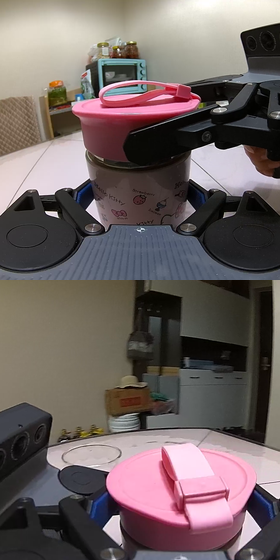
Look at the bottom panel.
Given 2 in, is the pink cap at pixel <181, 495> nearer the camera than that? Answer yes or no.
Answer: no
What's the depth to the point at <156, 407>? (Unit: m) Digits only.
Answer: 2.397
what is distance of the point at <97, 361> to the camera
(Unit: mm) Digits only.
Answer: 2317
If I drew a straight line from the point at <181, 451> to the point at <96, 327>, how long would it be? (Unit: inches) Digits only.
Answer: 92.7
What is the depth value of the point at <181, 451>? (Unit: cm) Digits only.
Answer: 13.3
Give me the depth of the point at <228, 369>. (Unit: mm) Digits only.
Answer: 2708
